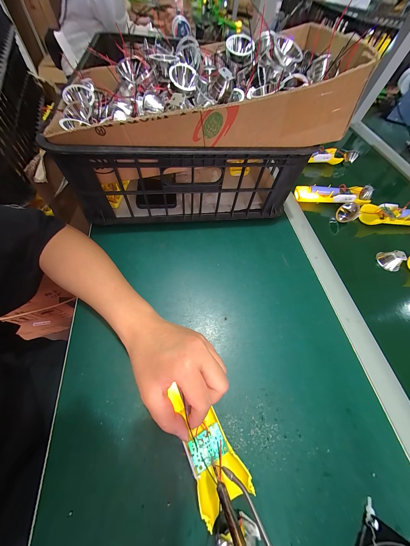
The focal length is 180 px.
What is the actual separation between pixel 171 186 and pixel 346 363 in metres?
0.371

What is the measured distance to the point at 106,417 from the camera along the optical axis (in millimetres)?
212

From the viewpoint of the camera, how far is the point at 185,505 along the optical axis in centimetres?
18.3

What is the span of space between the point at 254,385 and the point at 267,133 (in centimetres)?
33.6

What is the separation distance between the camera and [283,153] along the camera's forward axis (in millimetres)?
270

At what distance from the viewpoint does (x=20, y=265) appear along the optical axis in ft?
0.758

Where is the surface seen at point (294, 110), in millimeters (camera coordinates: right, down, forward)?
(112, -203, 228)

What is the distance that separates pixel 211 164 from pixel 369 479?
1.425 feet

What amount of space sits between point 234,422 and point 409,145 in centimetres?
93.4

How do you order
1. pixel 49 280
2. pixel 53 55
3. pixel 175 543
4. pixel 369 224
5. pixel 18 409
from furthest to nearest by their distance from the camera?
pixel 53 55, pixel 49 280, pixel 369 224, pixel 18 409, pixel 175 543

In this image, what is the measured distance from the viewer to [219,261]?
1.075 ft

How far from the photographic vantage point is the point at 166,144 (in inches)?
9.67

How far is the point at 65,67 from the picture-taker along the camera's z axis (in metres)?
0.853

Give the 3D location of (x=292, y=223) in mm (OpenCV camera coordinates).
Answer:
(191, -107, 395)

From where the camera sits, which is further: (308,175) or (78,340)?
(308,175)

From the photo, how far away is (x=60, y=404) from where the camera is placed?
0.213 m

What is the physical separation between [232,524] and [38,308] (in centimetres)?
73.8

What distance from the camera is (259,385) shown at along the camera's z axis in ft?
0.786

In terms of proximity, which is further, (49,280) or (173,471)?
(49,280)

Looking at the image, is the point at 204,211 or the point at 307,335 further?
the point at 204,211

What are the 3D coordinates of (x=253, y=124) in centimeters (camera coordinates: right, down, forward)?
(6.2, -18.8, 23.1)

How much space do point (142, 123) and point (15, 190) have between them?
305 mm

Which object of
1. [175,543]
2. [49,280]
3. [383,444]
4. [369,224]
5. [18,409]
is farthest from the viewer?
[49,280]
